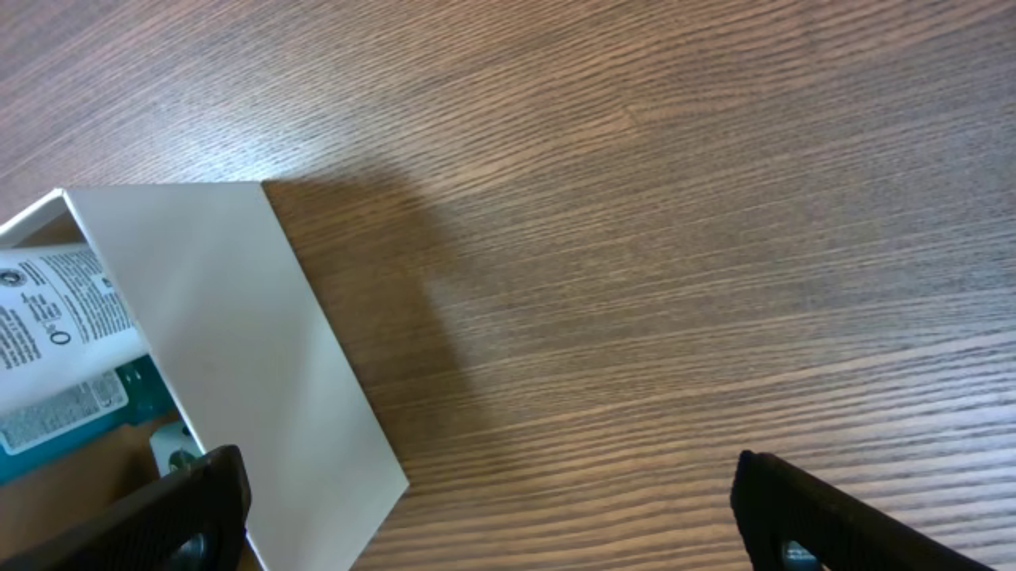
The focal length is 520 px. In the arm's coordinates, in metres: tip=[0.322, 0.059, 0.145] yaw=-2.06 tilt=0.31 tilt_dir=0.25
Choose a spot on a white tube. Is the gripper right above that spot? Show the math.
White tube: pixel (69, 333)
Spot straight below the gripper: (575, 294)
Offset right in the picture ≈ -0.173 m
Offset up in the picture ≈ -0.003 m
Picture right, in the arm's axes = (cos(yaw), sin(yaw)) = (cos(-2.06), sin(-2.06)) = (-0.470, -0.883)
Picture up, in the arm's axes = (-sin(yaw), cos(yaw)) = (0.883, -0.470)
Move = offset right × picture right + offset up × picture up = -0.173 × (-0.470, -0.883) + (-0.003) × (0.883, -0.470) = (0.079, 0.154) m
New position = tip + move = (0.322, 0.059) + (0.079, 0.154) = (0.401, 0.213) m
Distance to move = √(0.079² + 0.154²) = 0.173 m
Lined up (within 0.02 m)? 0.173 ≥ 0.02, so no
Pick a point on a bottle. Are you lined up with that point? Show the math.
Bottle: pixel (48, 429)
Spot straight below the gripper: (575, 294)
Offset right in the picture ≈ -0.233 m
Offset up in the picture ≈ -0.061 m
Picture right, in the arm's axes = (cos(yaw), sin(yaw)) = (cos(-2.06), sin(-2.06)) = (-0.470, -0.883)
Picture up, in the arm's axes = (-sin(yaw), cos(yaw)) = (0.883, -0.470)
Move = offset right × picture right + offset up × picture up = -0.233 × (-0.470, -0.883) + (-0.061) × (0.883, -0.470) = (0.056, 0.234) m
New position = tip + move = (0.322, 0.059) + (0.056, 0.234) = (0.378, 0.293) m
Distance to move = √(0.056² + 0.234²) = 0.241 m
Lined up (within 0.02 m)? 0.241 ≥ 0.02, so no
